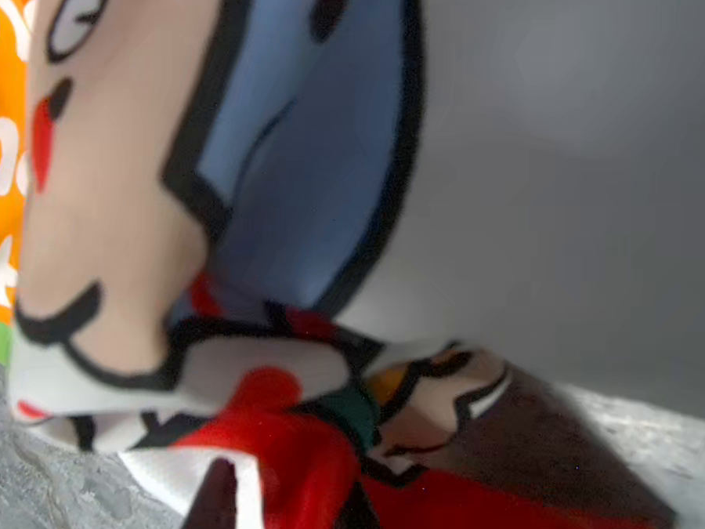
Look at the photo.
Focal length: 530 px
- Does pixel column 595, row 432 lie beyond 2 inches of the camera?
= yes
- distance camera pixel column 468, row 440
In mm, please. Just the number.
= 157
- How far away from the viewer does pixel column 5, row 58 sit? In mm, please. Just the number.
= 134
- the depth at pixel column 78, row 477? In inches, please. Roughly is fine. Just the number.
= 10
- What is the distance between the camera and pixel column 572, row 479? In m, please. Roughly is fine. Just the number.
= 0.15
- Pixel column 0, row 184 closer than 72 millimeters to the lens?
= no
